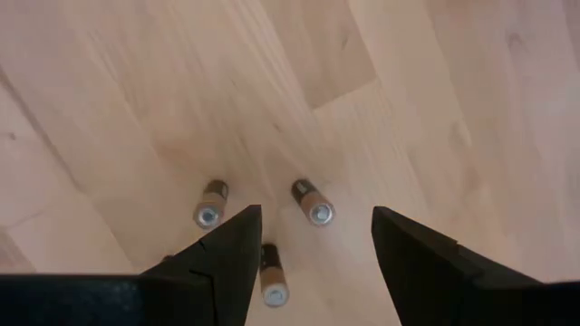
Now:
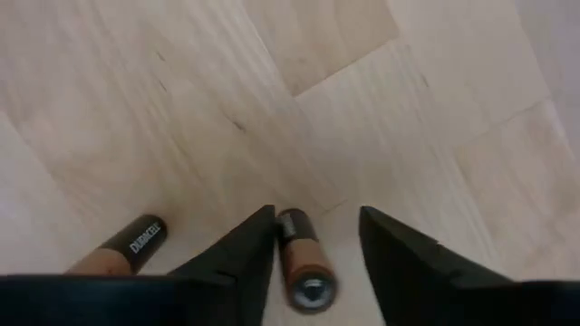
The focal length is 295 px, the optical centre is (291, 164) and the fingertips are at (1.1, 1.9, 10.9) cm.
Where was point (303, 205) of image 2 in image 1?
[312, 177]
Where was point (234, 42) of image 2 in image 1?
[278, 77]
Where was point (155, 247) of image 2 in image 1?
[224, 198]
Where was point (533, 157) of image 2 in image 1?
[452, 154]
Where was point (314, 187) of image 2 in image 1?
[320, 166]
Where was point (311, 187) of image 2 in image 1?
[318, 166]
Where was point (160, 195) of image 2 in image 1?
[225, 167]
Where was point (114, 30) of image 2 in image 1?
[205, 64]
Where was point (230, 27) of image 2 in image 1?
[277, 68]
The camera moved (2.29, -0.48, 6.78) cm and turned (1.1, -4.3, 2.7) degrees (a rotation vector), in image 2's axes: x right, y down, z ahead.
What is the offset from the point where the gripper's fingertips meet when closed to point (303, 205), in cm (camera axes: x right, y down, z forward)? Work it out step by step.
Match in image 1: (312, 177)
Lens distortion: small
Corrected for the turn = (312, 177) rotated by (-1.1, 4.3, -2.7) degrees = (335, 181)
Shift in x = 335 − 303 = 32 px
Pixels from centre = 335 − 291 = 44 px
Depth = (focal length × move right − pixels from centre × move ahead) / shift = (295 × 2.29 − 44 × 6.78) / 32 = (675.55 − 298.32) / 32 = 377.23 / 32 = 11.8 cm
Right of the camera = (x − centre x) × depth / focal length = (303 − 291) × 11.8 / 295 = 0.5 cm
Down from the camera = (y − centre y) × depth / focal length = (205 − 164) × 11.8 / 295 = 1.6 cm
Offset = (right, down, depth) − fingertips = (0.5, 1.6, 11.8) − (1.1, 1.9, 10.9) = (-0.6, -0.3, 0.9) cm
Between the fingers? maybe
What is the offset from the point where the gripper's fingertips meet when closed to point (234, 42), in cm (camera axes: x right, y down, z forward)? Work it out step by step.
Match in image 1: (278, 77)
Lens distortion: small
Corrected for the turn = (278, 77) rotated by (-1.1, 4.3, -2.7) degrees = (296, 83)
Shift in x = 296 − 234 = 62 px
Pixels from centre = 296 − 291 = 5 px
Depth = (focal length × move right − pixels from centre × move ahead) / shift = (295 × 2.29 − 5 × 6.78) / 62 = (675.55 − 33.9) / 62 = 641.65 / 62 = 10.3 cm
Right of the camera = (x − centre x) × depth / focal length = (234 − 291) × 10.3 / 295 = -2.0 cm
Down from the camera = (y − centre y) × depth / focal length = (42 − 164) × 10.3 / 295 = -4.3 cm
Offset = (right, down, depth) − fingertips = (-2.0, -4.3, 10.3) − (1.1, 1.9, 10.9) = (-3.1, -6.2, -0.6) cm
Between the fingers? no
